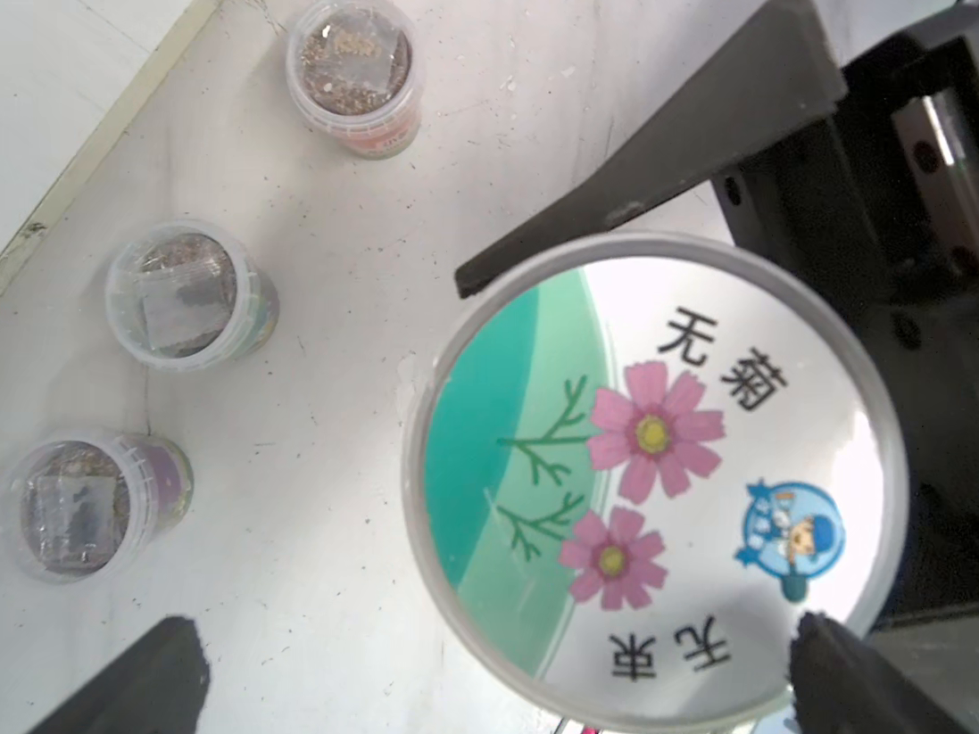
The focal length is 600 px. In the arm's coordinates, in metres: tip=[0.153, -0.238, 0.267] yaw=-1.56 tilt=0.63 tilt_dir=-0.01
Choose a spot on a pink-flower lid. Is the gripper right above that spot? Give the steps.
Pink-flower lid: at (653, 478)
Where the gripper would land: (504, 626)
Error right in the picture ≈ 0.025 m
Error up in the picture ≈ 0.025 m
Picture right, in the arm's axes = (cos(yaw), sin(yaw)) = (cos(-1.56), sin(-1.56)) = (0.011, -1.000)
Picture up, in the arm's axes = (-sin(yaw), cos(yaw)) = (1.000, 0.011)
Move = error right × picture right + error up × picture up = 0.025 × (0.011, -1.000) + 0.025 × (1.000, 0.011) = (0.025, -0.025) m
New position = tip + move = (0.153, -0.238) + (0.025, -0.025) = (0.178, -0.263) m
Distance to move = √(0.025² + (-0.025)²) = 0.035 m
Lined up (within 0.02 m)? 0.035 ≥ 0.02, so no
